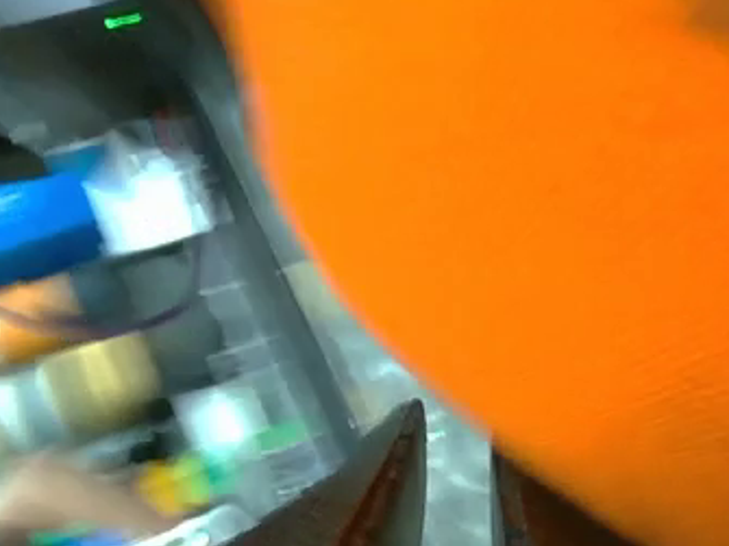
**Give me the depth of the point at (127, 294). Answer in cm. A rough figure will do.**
About 253 centimeters.

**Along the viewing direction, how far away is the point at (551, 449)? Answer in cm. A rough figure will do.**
About 10 centimeters.

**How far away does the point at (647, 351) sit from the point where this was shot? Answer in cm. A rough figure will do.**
About 8 centimeters.

